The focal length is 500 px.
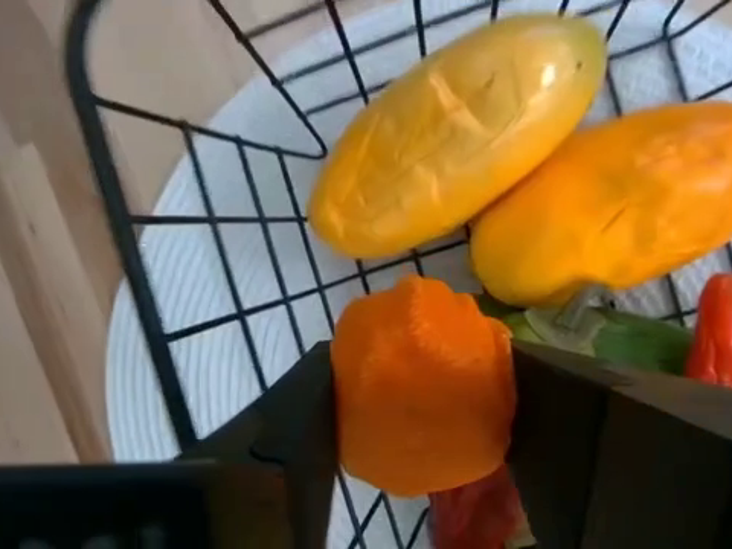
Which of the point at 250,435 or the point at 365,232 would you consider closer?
the point at 250,435

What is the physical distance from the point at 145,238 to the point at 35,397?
0.106 m

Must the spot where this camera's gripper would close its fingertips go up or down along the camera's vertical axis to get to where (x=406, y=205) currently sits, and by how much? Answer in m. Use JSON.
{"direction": "up", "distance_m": 0.042}

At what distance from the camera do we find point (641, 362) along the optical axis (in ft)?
0.570

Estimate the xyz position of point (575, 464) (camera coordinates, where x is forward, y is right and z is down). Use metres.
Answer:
(0.067, 0.029, 0.026)

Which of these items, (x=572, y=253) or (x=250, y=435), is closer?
(x=250, y=435)

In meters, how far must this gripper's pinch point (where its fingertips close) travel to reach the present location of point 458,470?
0.025

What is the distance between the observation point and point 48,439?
10.18 inches

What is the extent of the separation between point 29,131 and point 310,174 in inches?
5.91

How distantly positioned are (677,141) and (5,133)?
0.305m

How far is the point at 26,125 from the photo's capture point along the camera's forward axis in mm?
252

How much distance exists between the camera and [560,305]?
0.171 meters

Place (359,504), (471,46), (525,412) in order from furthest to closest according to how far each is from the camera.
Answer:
(359,504), (471,46), (525,412)

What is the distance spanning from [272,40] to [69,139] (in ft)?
0.379

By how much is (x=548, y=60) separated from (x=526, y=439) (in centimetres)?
11.9

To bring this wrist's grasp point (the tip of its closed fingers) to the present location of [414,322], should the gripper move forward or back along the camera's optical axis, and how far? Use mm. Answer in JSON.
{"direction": "back", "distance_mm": 20}

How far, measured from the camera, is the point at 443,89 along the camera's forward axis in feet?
0.509

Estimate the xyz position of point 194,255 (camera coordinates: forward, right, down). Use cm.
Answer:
(24.2, -8.4, -0.9)

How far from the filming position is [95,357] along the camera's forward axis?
0.253m

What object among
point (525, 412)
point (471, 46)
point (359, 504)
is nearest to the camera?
point (525, 412)

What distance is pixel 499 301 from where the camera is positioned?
188 mm

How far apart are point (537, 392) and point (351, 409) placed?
0.032 m

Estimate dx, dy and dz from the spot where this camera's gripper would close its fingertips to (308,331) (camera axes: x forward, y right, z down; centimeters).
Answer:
(12.8, -3.8, 0.8)

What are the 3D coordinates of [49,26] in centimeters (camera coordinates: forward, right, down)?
(24.8, -16.0, -12.5)

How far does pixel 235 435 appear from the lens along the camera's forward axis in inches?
2.51

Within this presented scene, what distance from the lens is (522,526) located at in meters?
0.174

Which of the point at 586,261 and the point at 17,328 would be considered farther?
the point at 17,328
